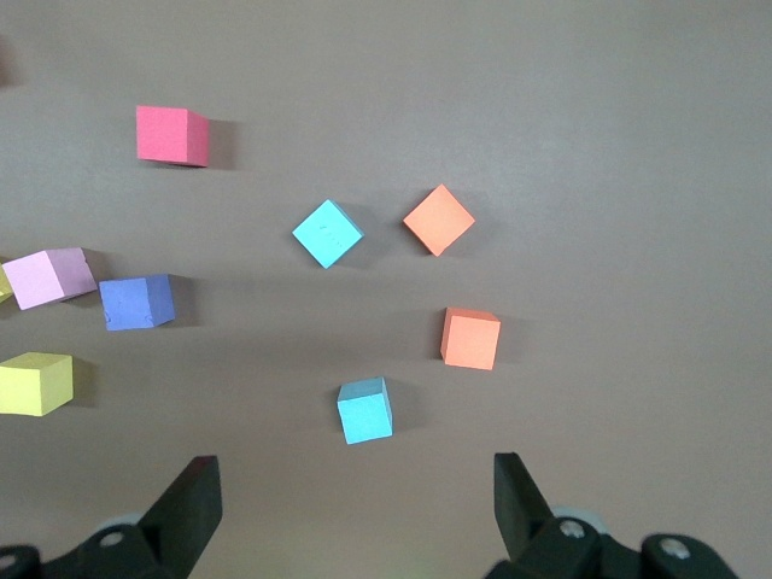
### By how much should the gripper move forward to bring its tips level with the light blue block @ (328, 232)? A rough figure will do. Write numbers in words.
Three hundred ninety-seven millimetres

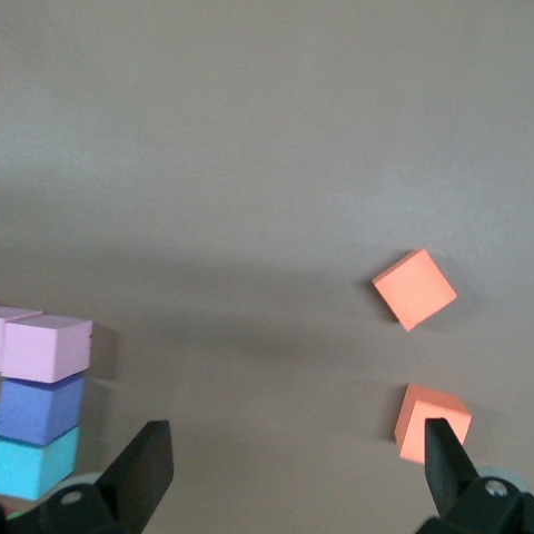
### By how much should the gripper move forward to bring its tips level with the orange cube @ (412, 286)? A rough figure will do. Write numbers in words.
Two hundred seventy-five millimetres

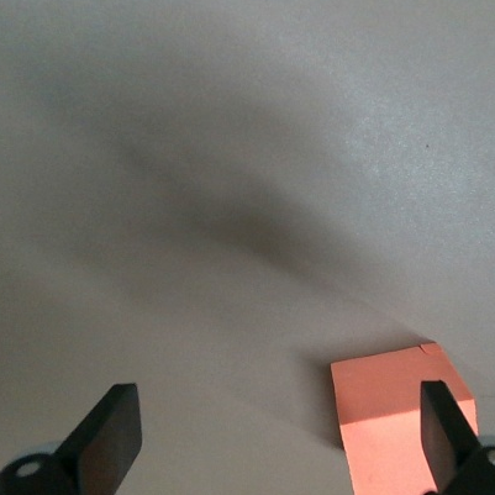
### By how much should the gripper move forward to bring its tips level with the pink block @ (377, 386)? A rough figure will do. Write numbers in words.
Seventy millimetres

